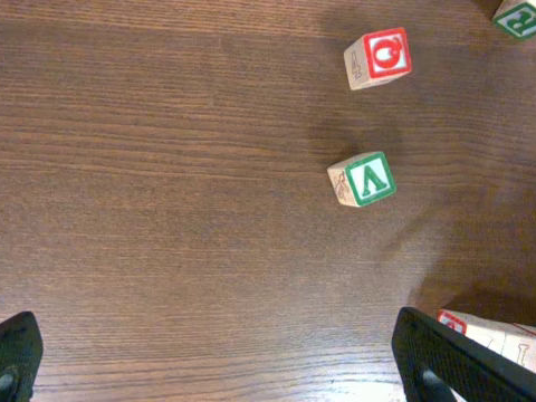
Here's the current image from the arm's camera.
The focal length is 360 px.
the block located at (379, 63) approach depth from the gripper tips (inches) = 7.3
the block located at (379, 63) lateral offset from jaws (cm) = 10.6 to the right
